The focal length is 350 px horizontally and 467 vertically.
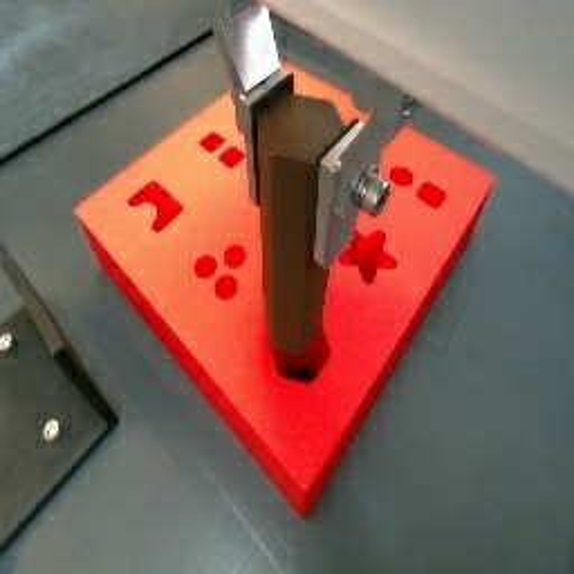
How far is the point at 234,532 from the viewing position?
0.655ft

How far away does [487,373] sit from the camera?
0.241 m

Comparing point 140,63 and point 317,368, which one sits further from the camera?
point 140,63

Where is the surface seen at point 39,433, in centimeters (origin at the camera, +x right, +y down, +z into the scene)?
(-15.6, 7.1, 22.4)

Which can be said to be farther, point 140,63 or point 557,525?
point 140,63

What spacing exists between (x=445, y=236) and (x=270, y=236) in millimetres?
149

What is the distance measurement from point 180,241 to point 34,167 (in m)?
0.239

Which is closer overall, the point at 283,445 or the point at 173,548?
the point at 283,445

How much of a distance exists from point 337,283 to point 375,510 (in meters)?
0.103

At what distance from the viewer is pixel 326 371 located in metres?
0.193

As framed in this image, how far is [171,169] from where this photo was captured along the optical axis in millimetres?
279

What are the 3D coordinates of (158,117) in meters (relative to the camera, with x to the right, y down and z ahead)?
(-0.142, -0.147, 0.402)

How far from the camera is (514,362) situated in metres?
0.245

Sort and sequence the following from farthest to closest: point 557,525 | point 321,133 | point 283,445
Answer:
point 557,525
point 283,445
point 321,133

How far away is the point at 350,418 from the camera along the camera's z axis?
0.181m

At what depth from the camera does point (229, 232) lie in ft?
0.800

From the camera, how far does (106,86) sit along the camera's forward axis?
42.1cm

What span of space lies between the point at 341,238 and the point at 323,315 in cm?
8.0

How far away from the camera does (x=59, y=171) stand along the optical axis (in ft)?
1.183

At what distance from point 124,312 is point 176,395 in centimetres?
7.4

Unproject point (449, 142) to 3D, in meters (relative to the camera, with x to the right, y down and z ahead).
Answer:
(0.177, -0.114, 0.364)

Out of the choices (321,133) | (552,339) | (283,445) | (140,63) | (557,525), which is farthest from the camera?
(140,63)
